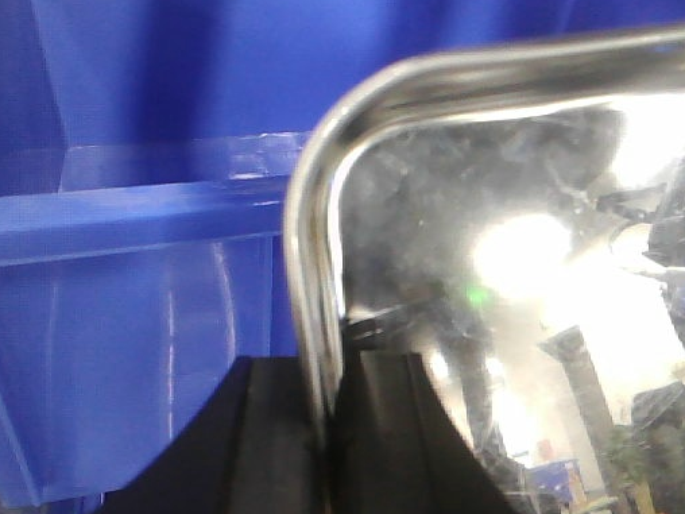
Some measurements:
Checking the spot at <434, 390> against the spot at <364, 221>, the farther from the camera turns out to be the spot at <364, 221>.
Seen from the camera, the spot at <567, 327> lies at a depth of 15.9 centimetres.
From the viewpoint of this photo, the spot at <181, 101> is 53.2 centimetres away.
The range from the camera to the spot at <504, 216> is 14.9 centimetres.
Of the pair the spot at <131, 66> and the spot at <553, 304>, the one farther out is the spot at <131, 66>.
